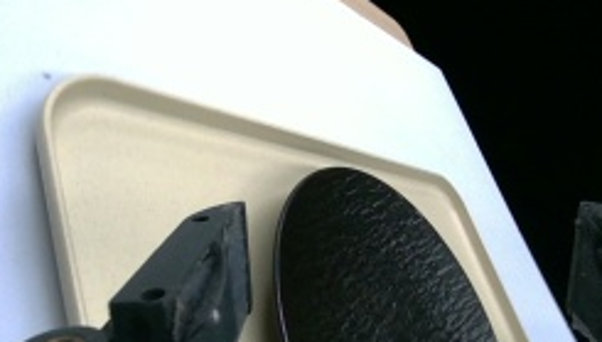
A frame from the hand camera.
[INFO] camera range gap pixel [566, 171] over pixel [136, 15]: 823 millimeters.
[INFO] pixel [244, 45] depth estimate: 360 millimeters.
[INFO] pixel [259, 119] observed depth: 304 millimeters.
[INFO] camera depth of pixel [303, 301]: 240 millimeters.
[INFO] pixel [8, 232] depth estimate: 180 millimeters.
